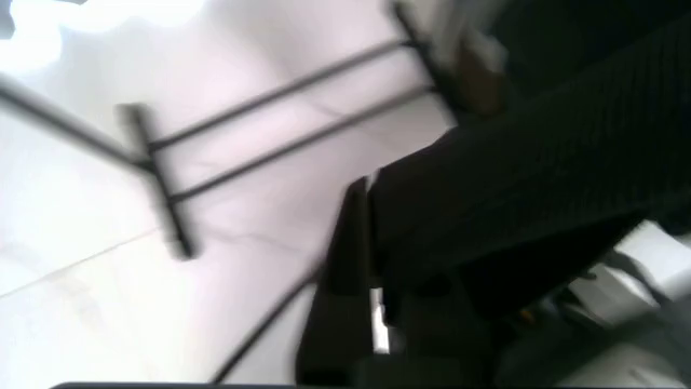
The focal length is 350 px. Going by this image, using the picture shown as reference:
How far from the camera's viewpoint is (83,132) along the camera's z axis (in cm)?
55.9

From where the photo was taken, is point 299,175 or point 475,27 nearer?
point 475,27

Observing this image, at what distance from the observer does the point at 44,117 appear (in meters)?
0.489

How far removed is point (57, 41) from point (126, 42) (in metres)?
0.161

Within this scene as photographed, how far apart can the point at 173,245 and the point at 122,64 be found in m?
0.480

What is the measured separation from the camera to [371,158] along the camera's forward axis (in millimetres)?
869

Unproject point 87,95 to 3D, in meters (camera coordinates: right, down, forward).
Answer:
(-0.609, -0.246, 0.860)

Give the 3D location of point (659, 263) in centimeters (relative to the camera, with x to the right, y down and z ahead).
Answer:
(73.5, 15.3, 79.1)

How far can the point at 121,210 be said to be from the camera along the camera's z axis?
31.97 inches

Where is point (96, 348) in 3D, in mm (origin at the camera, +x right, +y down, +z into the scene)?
(-517, 328, 757)

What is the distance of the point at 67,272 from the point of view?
2.562ft

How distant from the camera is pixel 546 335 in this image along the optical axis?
1.384 feet

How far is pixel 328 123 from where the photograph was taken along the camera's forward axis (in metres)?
0.885

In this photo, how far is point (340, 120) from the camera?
2.915 feet

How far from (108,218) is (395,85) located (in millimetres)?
762

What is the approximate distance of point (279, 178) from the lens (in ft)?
2.785

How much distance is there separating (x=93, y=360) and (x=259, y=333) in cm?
35.3

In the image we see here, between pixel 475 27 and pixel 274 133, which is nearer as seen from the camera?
pixel 475 27

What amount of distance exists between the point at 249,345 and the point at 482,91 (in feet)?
2.505

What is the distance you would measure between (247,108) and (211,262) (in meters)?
0.383
